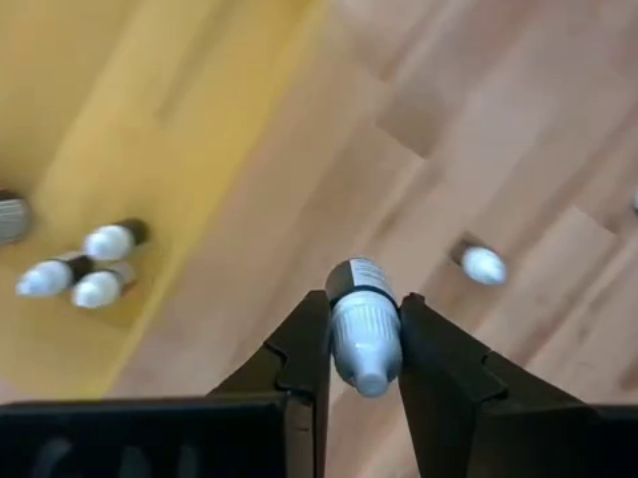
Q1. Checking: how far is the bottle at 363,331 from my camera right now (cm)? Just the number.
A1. 8.8

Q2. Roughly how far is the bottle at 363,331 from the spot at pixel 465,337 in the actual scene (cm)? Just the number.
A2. 2.0

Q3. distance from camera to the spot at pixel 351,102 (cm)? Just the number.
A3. 24.4

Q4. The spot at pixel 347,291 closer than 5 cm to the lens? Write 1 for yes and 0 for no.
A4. 0

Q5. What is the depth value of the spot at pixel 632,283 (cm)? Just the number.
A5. 25.8

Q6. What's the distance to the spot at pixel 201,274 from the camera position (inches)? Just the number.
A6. 10.4

